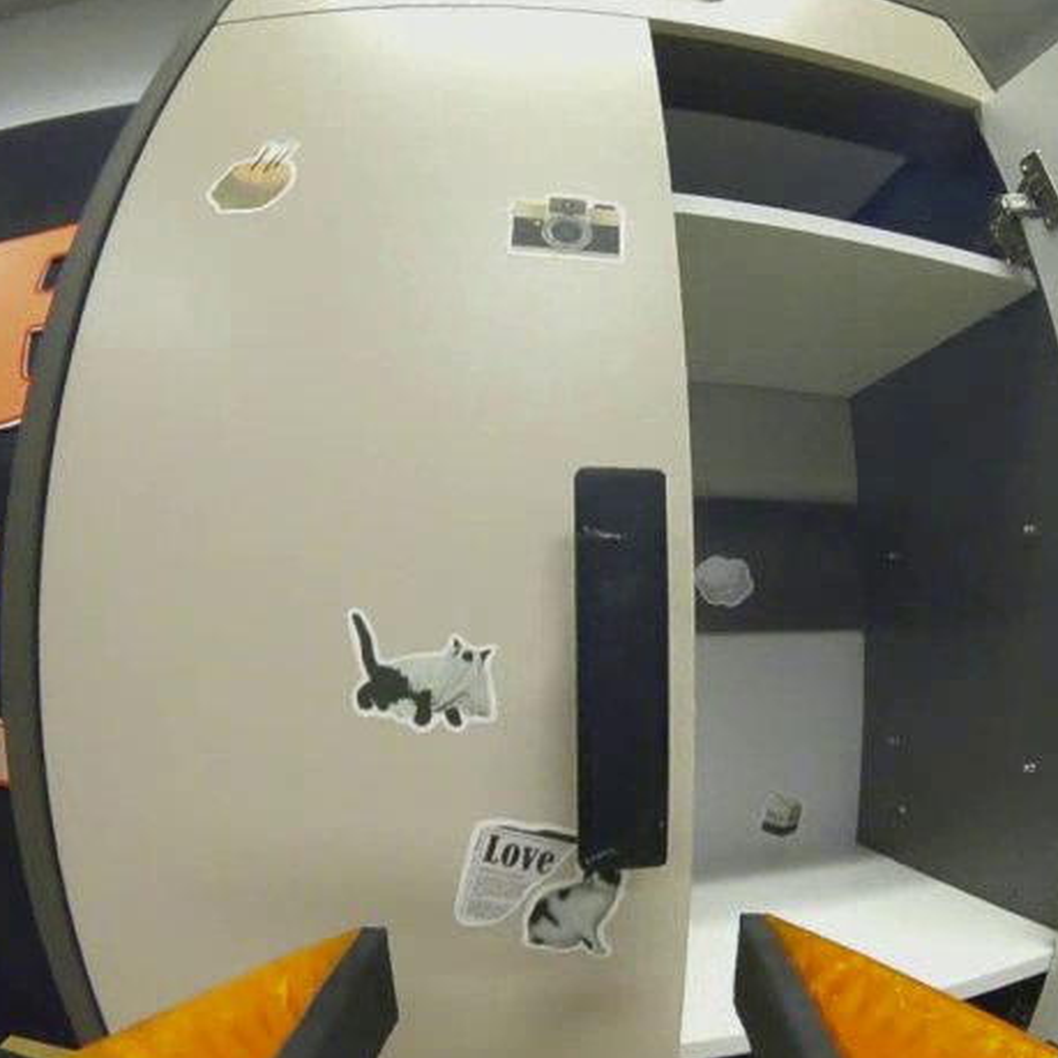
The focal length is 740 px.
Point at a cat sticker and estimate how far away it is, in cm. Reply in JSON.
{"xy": [425, 688], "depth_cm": 25.5}
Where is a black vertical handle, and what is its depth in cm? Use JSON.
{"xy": [618, 492], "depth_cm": 23.0}
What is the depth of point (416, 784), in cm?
25.4
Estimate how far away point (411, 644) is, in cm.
25.6
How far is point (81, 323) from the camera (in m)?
0.246
